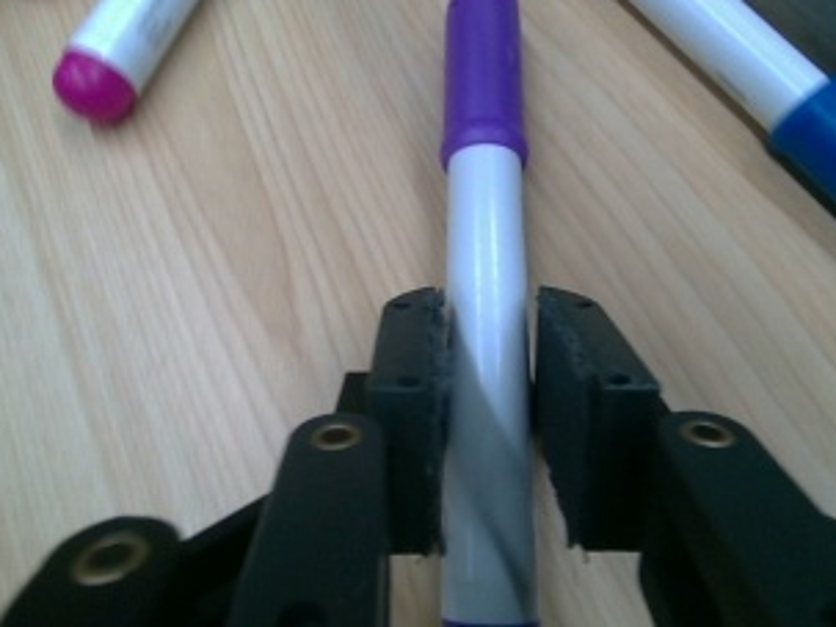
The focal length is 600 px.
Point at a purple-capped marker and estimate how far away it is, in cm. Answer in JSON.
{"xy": [489, 564], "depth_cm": 7.7}
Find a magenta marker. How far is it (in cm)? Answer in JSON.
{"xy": [120, 42], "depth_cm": 12.1}
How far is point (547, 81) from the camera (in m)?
0.137
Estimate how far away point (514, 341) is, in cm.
8.8
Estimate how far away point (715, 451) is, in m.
0.061
